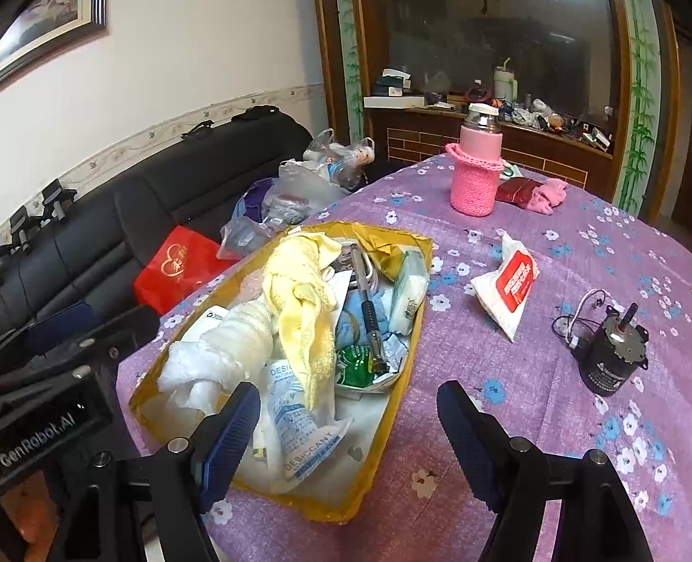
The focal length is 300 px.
which one is more distant the tissue pack at column 509, row 286 or the yellow towel at column 303, row 286
[A] the tissue pack [B] the yellow towel
[A]
Am I right that point column 438, row 459 is closer to the camera than the pink knitted bottle at column 478, row 171, or not?
[A] No [B] Yes
[B]
I want to know how far the tissue pack at column 509, row 286 is from point column 369, row 76.
[A] 1468 mm [B] 901 mm
[A]
Find which of the yellow tray at column 391, row 401 and the pink cloth at column 547, row 195 lies farther from the camera.
[A] the yellow tray [B] the pink cloth
[B]
Please report the distance between the lens and the white cloth at column 229, row 343.
[A] 152 mm [B] 549 mm [C] 289 mm
[A]
